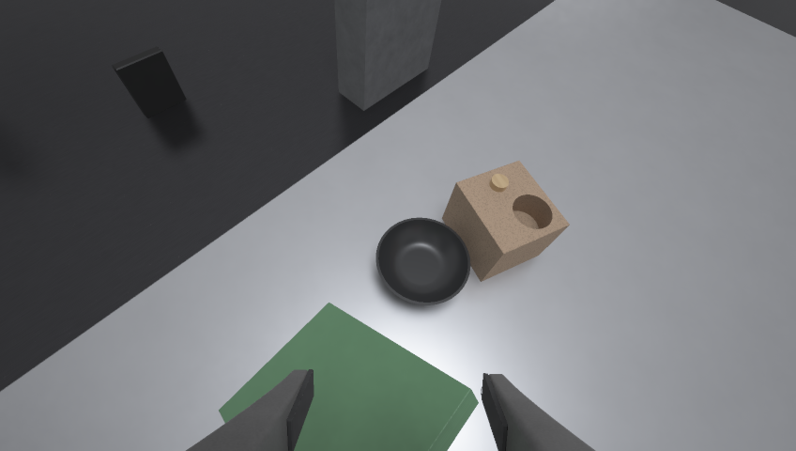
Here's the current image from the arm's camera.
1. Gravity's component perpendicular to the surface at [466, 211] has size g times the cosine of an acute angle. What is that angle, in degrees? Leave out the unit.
90
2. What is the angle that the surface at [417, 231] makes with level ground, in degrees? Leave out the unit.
48
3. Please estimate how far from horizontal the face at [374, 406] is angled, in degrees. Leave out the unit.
39
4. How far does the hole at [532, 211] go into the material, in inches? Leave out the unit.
1.3
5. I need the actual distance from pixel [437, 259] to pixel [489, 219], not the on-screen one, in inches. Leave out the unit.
3.4
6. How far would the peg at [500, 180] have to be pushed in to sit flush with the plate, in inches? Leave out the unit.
0.3
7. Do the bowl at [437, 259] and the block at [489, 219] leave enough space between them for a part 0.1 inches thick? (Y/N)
Y
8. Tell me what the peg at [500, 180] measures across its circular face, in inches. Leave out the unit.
0.8
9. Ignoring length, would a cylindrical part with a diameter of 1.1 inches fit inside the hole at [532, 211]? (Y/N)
Y
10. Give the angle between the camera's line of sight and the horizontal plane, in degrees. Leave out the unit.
59
